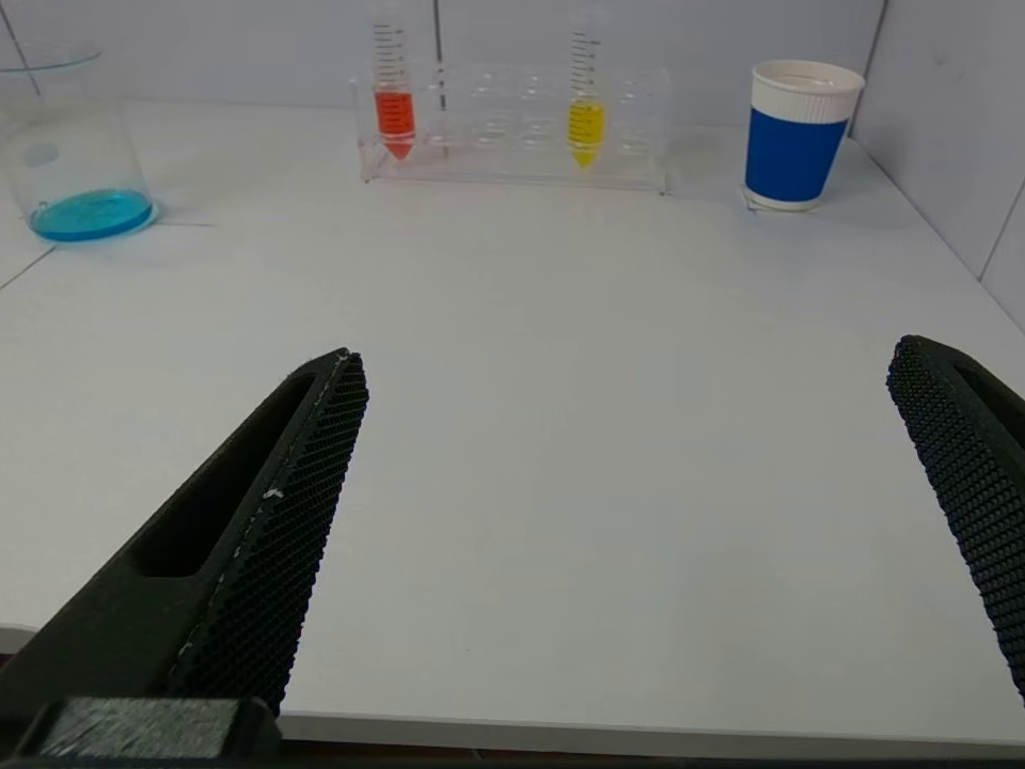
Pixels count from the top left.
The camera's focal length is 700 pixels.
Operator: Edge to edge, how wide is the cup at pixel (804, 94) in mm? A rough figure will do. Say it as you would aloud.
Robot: Sixty-four millimetres
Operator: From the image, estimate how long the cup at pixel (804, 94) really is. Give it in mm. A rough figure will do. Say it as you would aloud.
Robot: One hundred eight millimetres
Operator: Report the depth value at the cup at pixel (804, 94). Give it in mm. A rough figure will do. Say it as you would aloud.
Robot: Four hundred fifty-nine millimetres
